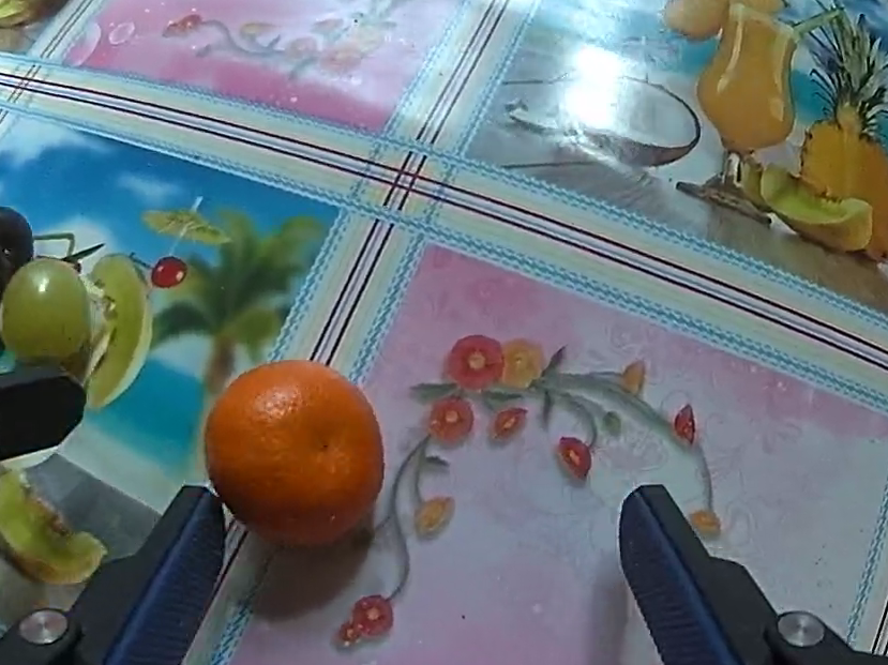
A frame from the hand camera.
Would the tangerine seen at [292, 433] make it through a 2.4 inches-wide passage?
yes

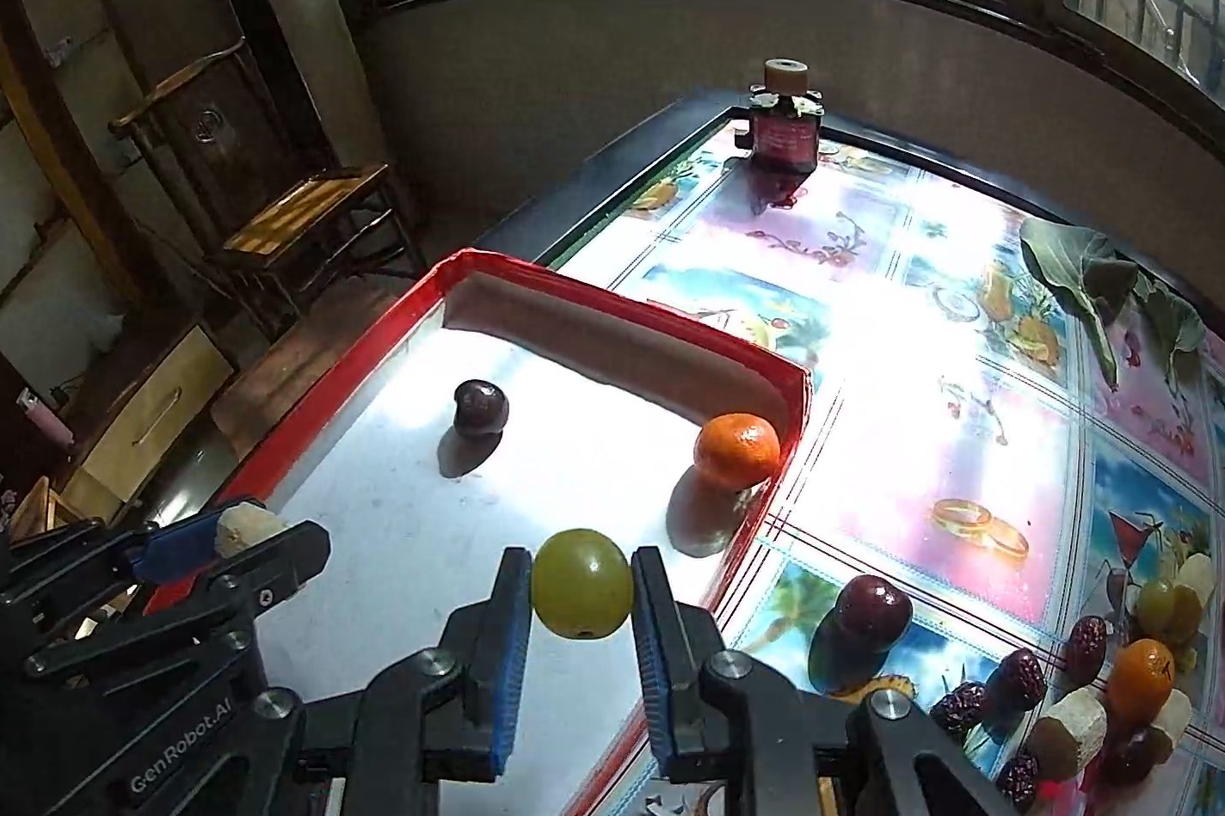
Would the green grape seen at [581, 573] make it through a 2 inches-wide passage?
yes

